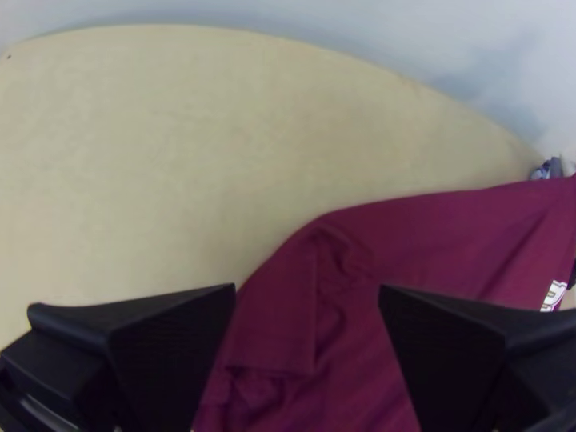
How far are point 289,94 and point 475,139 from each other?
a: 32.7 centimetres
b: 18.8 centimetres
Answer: a: 32.7 centimetres
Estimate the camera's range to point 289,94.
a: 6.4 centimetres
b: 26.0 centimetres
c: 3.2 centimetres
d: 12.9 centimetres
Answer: b: 26.0 centimetres
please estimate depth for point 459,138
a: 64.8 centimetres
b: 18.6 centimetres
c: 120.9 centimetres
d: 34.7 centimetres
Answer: d: 34.7 centimetres
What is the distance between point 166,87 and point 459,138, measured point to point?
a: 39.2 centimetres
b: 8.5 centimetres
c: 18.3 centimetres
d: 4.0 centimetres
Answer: a: 39.2 centimetres
